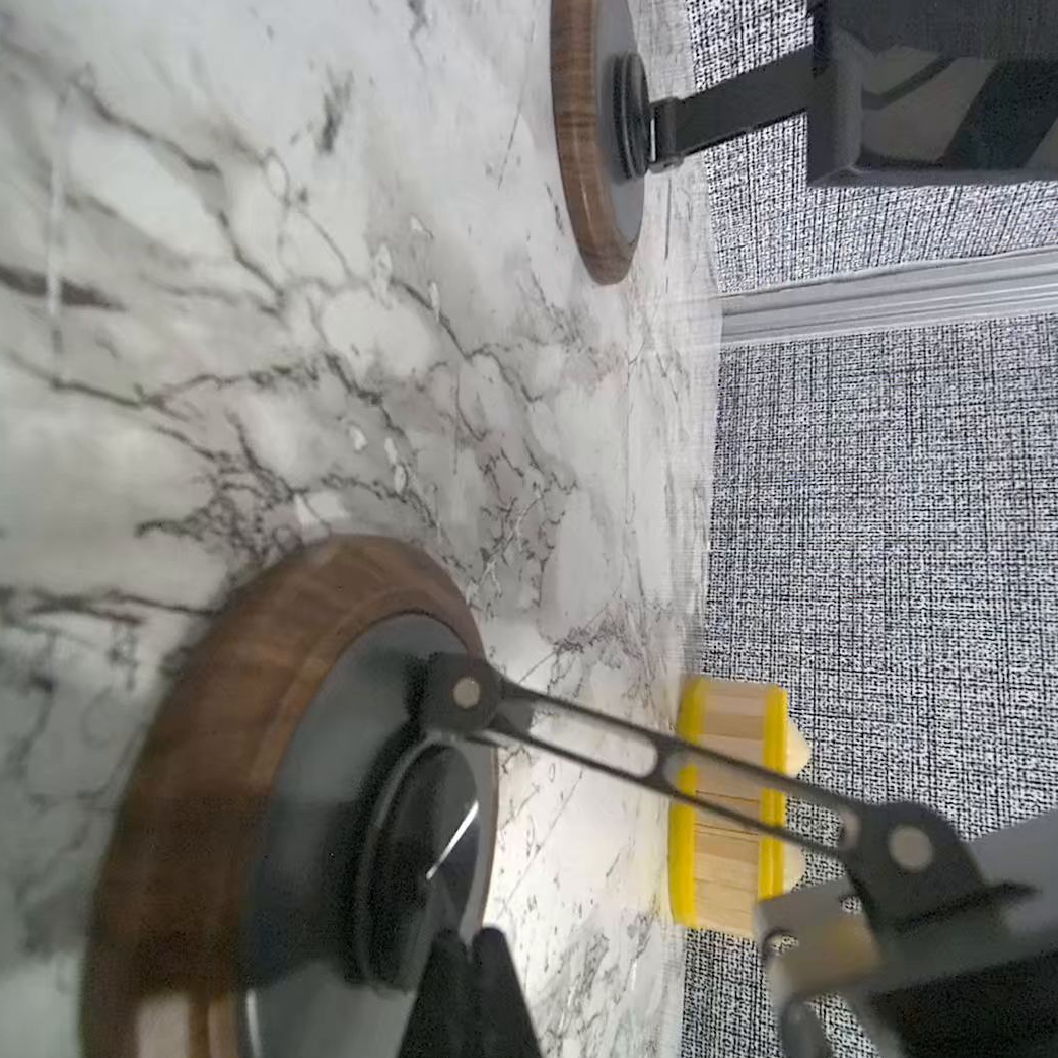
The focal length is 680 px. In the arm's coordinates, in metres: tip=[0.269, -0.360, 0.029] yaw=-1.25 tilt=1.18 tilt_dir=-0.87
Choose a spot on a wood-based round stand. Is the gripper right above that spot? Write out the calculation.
Wood-based round stand: pixel (240, 1024)
Going straight down, the gripper lands at: (455, 957)
Gap right in the image ≈ -0.029 m
Gap up in the image ≈ 0.008 m (as if seen from straight overhead; perspective puts the point's pixel below the landing spot)
Image right, in the arm's axes = (cos(yaw), sin(yaw)) = (cos(-1.25), sin(-1.25)) = (0.315, -0.949)
Image up, in the arm's axes = (-sin(yaw), cos(yaw)) = (0.949, 0.315)
Move = gap right × image right + gap up × image up = -0.029 × (0.315, -0.949) + 0.008 × (0.949, 0.315) = (-0.002, 0.030) m
Goal = tip + move = (0.269, -0.360) + (-0.002, 0.030) = (0.267, -0.330) m
Distance to move = √((-0.002)² + 0.030²) = 0.030 m
Lined up (within 0.02 m)? 0.030 ≥ 0.02, so no
